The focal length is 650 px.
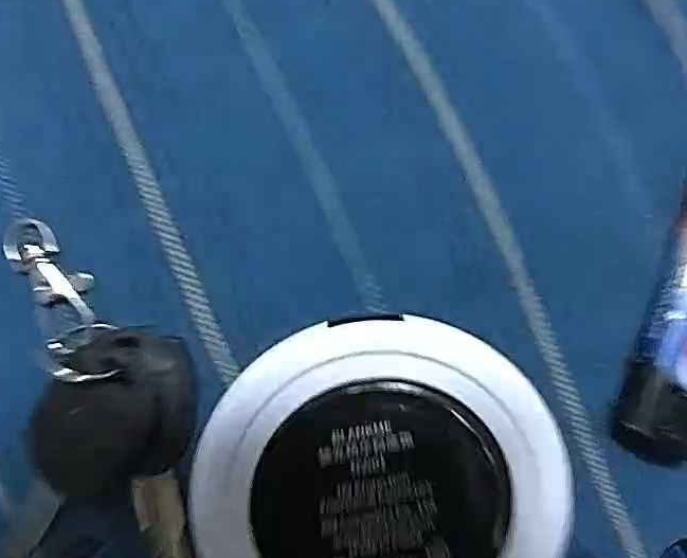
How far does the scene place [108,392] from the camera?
0.431 feet

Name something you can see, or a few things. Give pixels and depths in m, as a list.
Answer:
- clip [106, 412]: 0.131 m

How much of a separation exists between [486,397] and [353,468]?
27 mm

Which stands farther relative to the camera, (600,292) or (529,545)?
(600,292)

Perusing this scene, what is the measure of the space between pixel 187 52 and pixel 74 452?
93mm

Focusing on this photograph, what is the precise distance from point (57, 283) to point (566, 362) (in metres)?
0.117

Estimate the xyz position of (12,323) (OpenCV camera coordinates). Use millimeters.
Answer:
(-78, 9, 138)

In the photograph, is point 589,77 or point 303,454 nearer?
point 303,454

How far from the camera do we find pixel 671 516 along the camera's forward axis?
0.445ft

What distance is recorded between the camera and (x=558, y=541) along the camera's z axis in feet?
0.367

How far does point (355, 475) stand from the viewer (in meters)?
0.112

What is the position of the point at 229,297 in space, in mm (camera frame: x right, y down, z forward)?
(-25, 4, 139)

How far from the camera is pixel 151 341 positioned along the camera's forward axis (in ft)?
0.449

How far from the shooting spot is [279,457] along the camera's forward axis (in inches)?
4.43

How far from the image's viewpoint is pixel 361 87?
0.142 meters

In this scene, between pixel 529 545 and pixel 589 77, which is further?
pixel 589 77

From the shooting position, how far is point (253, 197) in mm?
140

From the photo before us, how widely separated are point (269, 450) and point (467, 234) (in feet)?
0.207
